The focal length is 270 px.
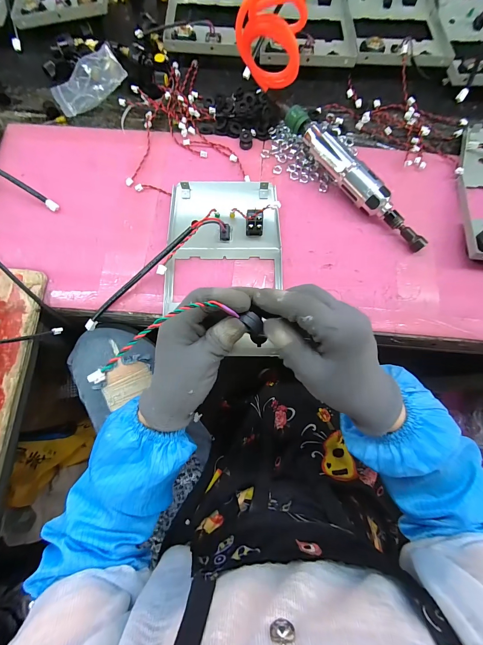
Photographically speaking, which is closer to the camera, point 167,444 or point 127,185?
point 167,444

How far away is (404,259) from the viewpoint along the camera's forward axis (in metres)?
0.369

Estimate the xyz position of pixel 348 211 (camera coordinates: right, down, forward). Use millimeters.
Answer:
(151, -156, 387)

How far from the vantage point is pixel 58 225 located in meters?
0.379

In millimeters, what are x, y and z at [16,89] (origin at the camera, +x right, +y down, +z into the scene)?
(-360, -372, 440)

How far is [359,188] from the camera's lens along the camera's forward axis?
0.360 metres

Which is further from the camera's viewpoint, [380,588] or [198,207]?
[198,207]

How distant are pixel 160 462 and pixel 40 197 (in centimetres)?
37.2

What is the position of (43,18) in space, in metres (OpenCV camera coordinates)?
(-0.316, -0.485, 0.439)

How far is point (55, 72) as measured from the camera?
43.7 centimetres

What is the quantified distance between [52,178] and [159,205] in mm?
162

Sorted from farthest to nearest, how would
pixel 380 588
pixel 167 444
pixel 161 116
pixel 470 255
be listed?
pixel 161 116 > pixel 470 255 > pixel 167 444 > pixel 380 588

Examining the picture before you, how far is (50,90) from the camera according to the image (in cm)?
42.8

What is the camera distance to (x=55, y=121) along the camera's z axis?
0.419 meters

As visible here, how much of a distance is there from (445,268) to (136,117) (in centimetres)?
50.1

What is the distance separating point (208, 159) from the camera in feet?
1.319

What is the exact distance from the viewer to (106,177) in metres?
0.397

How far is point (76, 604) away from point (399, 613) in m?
0.247

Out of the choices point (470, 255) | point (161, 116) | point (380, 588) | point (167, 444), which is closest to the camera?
point (380, 588)

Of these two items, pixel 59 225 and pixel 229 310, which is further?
pixel 59 225

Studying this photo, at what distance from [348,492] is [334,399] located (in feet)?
1.017

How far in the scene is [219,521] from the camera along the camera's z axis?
37.7 centimetres

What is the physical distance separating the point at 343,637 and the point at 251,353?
0.786 feet
